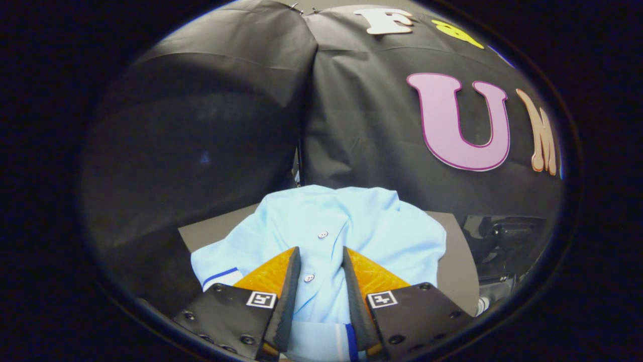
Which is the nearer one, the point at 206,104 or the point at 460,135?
the point at 206,104

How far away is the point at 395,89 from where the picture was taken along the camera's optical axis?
0.32 metres

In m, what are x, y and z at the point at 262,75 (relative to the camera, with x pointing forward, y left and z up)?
(0.238, 0.127, 0.260)

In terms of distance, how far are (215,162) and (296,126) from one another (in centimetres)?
22.4

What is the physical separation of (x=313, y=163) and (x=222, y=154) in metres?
0.25

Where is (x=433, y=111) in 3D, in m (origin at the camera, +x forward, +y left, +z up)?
(0.287, -0.255, 0.205)

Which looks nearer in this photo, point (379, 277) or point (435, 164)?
point (379, 277)

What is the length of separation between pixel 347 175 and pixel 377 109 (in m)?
0.21

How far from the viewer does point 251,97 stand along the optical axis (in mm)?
243

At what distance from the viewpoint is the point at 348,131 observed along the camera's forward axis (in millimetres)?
393

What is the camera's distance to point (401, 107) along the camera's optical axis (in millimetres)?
325

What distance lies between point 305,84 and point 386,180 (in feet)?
1.19

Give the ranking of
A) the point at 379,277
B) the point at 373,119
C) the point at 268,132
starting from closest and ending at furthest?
the point at 379,277, the point at 268,132, the point at 373,119

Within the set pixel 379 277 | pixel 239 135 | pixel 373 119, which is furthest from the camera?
pixel 373 119

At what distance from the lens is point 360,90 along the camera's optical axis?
35.2 cm

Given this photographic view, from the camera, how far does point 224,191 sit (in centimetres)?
26.1

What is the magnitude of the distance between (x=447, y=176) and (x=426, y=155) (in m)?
0.08

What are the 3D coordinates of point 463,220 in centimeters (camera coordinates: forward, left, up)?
(30.4, -35.8, -9.7)

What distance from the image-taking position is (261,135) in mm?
298

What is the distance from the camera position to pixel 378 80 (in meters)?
0.33

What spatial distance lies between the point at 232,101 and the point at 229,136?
2.86 inches

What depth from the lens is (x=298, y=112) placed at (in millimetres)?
373

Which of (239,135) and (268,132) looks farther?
(268,132)
